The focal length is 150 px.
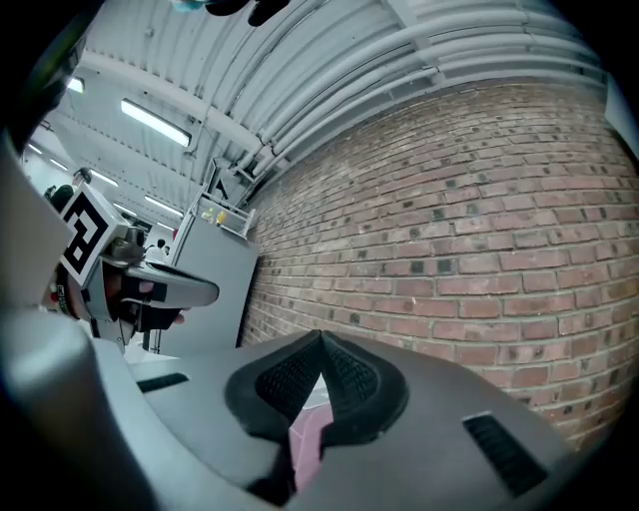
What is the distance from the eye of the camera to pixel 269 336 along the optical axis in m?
0.77

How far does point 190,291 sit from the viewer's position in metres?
0.13

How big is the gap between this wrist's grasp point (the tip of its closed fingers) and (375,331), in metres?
0.42

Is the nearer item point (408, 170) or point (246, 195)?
point (408, 170)

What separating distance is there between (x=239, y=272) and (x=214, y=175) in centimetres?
198.4

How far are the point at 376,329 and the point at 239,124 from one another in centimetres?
240.5

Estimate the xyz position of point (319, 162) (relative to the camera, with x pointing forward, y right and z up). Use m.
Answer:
(1.132, -0.023, 0.775)

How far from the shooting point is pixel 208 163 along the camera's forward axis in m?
2.01

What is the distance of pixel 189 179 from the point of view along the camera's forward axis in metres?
2.34

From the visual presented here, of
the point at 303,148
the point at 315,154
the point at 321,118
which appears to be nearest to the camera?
the point at 321,118

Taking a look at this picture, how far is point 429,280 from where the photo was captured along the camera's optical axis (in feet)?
1.25

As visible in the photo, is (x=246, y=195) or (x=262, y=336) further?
(x=246, y=195)

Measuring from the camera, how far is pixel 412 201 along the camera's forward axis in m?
0.49

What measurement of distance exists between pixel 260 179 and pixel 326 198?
145.7cm

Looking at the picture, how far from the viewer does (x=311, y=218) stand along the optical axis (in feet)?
2.92

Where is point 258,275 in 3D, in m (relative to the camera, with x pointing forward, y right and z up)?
(1.108, -0.490, -0.156)

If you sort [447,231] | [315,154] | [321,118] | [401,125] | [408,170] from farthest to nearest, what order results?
[315,154]
[321,118]
[401,125]
[408,170]
[447,231]

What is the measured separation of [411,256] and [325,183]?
73.2cm

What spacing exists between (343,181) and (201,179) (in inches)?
127.80

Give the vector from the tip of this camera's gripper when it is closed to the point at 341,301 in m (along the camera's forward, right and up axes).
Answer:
(0.446, 0.083, -0.121)

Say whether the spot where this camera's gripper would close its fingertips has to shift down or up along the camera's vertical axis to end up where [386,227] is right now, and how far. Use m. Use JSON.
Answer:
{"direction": "up", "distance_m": 0.161}

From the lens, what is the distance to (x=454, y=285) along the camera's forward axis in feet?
1.08

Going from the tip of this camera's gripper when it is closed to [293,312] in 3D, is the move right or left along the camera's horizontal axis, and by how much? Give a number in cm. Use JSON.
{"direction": "left", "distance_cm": 13.4}

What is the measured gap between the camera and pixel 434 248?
39.8cm

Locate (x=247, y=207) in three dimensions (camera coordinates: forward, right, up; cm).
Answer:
(233.5, -126.0, 82.4)

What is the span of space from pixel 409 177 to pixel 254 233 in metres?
1.50

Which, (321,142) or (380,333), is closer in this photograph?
(380,333)
